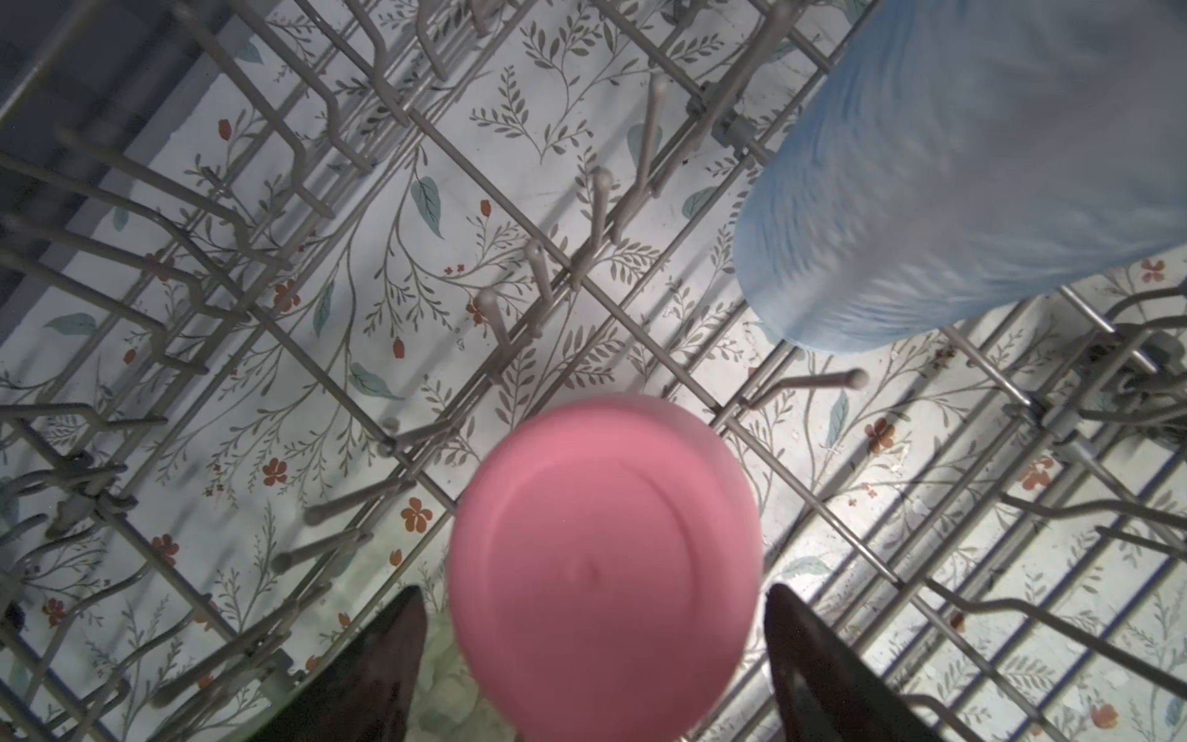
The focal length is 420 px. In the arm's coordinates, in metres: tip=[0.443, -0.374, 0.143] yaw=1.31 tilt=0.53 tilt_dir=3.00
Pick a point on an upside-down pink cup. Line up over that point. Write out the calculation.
Upside-down pink cup: at (603, 566)
Where the gripper would land: (590, 612)
Offset right in the image ≈ 0.004 m
Offset up in the image ≈ 0.017 m
Image right, in the arm's axes = (cos(yaw), sin(yaw)) = (cos(1.31), sin(1.31)) = (0.258, 0.966)
Image up, in the arm's axes = (-sin(yaw), cos(yaw)) = (-0.966, 0.258)
Move = offset right × image right + offset up × image up = 0.004 × (0.258, 0.966) + 0.017 × (-0.966, 0.258) = (-0.015, 0.008) m
Goal = tip + move = (0.443, -0.374) + (-0.015, 0.008) = (0.428, -0.366) m
Length of the move = √((-0.015)² + 0.008²) = 0.017 m
Lined up before moving (within 0.02 m)? 0.017 < 0.02, so yes
